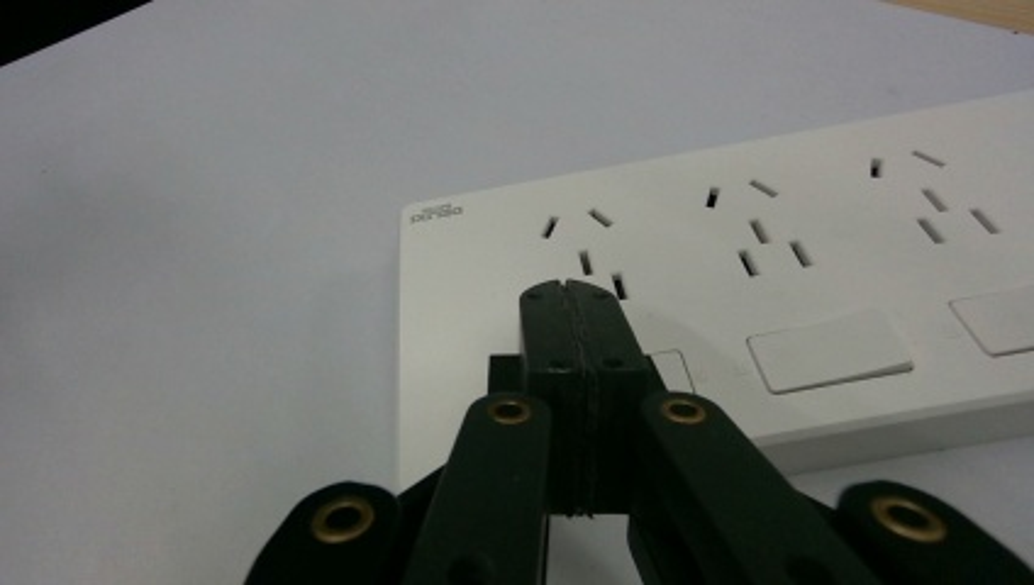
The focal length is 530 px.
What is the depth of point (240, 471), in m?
0.138
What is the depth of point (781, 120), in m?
0.192
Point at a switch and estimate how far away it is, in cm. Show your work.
Position in the image: (842, 349)
Opposite edges: (757, 363), (899, 338)
Apparent size = sqrt((899 - 757)^2 + (363 - 338)^2) = 144 px
Actual size ≈ 3.0 cm
Distance = focal length * actual size / apparent size = 530 * 3.0 / 144 = 11.0 cm
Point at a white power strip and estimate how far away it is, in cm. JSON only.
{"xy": [813, 257], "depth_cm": 12.5}
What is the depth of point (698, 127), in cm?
19.6
